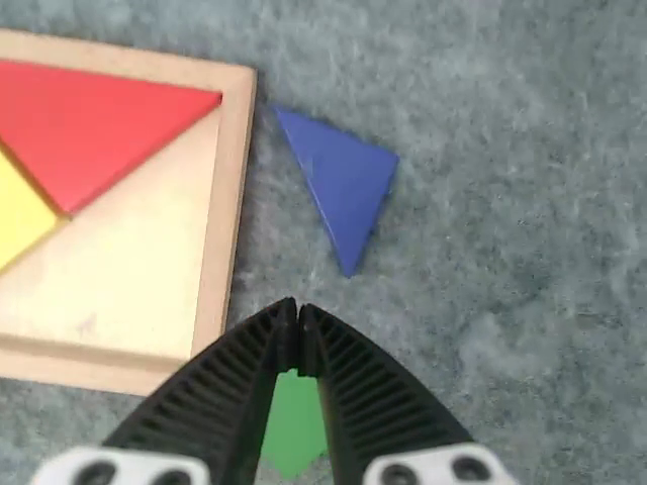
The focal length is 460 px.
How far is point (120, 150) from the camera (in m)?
0.161
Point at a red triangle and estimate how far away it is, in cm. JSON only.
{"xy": [92, 121], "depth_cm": 16.0}
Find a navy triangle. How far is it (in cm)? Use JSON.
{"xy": [344, 193], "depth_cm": 16.3}
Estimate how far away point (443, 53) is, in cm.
16.5
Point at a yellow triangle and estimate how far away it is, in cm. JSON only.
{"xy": [20, 212], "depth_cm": 16.3}
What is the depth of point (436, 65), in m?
0.166
